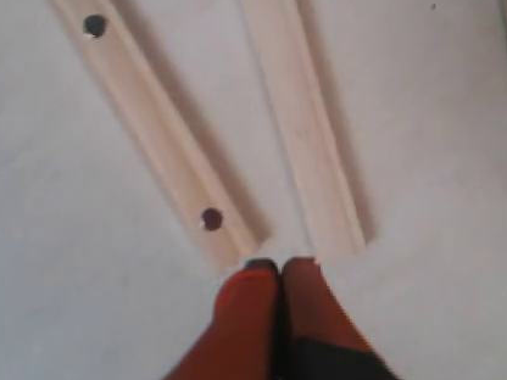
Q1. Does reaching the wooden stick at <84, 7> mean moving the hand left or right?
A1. I'm going with left.

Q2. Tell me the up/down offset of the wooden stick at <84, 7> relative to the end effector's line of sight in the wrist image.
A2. 4.3 cm up in the wrist view.

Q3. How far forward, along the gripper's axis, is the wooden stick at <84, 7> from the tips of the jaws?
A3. About 10.4 cm along the axis.

